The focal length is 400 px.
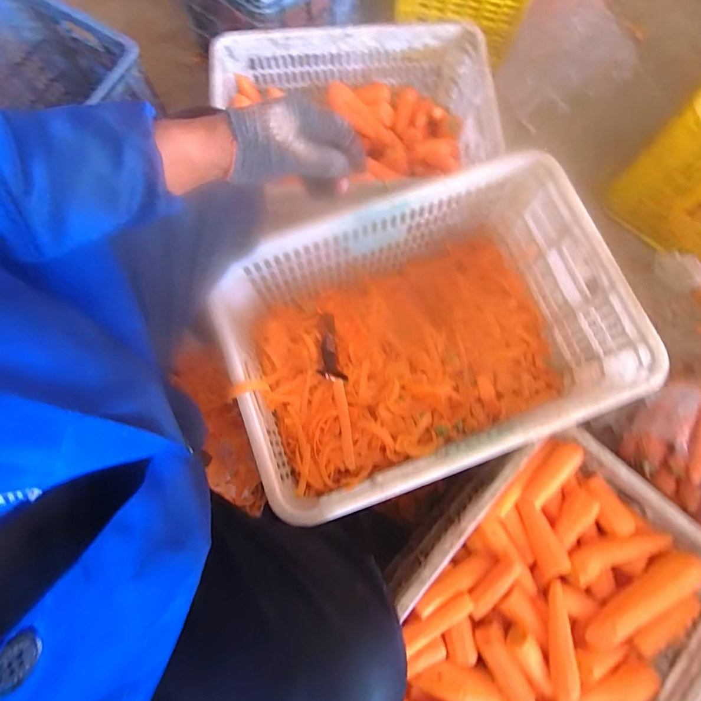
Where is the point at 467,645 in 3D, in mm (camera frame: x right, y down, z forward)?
(164, 415, 558)

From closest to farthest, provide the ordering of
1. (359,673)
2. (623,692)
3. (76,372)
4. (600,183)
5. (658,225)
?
1. (76,372)
2. (359,673)
3. (623,692)
4. (658,225)
5. (600,183)

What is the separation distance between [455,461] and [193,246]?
0.459 metres

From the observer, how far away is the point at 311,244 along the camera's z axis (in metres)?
0.662

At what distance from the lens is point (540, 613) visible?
57.5cm

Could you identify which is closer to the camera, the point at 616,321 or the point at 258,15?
the point at 616,321

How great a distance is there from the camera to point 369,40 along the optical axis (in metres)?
0.792

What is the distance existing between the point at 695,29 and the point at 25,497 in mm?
1831

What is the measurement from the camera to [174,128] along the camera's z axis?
1.157 feet

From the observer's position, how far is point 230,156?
0.363m

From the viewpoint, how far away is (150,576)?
25.6 centimetres

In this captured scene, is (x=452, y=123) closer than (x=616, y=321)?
No

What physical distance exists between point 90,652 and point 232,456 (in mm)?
596

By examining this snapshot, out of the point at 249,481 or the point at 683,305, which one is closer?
the point at 249,481

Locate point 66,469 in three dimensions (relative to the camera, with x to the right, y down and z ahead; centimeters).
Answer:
(-15.0, 6.3, 21.0)

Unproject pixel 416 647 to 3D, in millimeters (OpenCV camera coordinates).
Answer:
(91, 409, 547)

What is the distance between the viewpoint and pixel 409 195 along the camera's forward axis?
64.6cm

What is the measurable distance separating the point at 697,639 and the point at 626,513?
0.183 meters

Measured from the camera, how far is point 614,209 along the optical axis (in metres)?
1.000

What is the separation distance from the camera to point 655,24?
3.781 ft

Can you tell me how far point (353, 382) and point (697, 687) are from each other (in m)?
0.636

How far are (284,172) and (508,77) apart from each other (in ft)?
3.362

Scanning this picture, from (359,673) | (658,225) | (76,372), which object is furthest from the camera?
(658,225)
